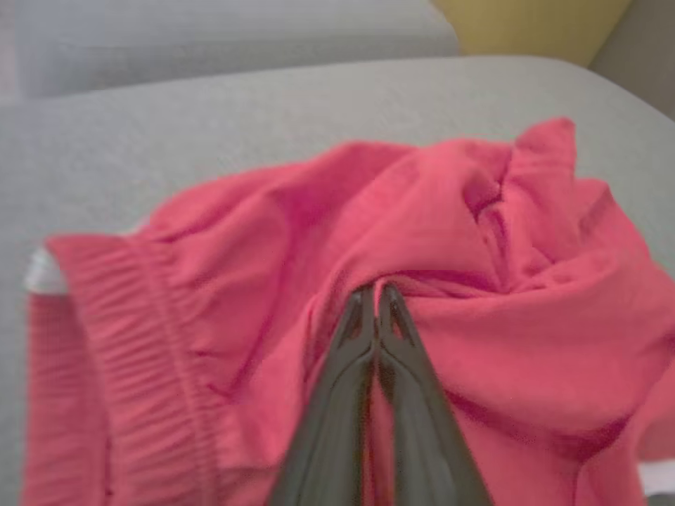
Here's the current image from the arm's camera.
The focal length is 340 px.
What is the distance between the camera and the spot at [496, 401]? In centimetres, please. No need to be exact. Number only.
9
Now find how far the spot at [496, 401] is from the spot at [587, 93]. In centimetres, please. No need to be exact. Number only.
42
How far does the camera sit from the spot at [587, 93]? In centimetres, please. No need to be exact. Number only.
36
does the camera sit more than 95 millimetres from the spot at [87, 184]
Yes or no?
yes
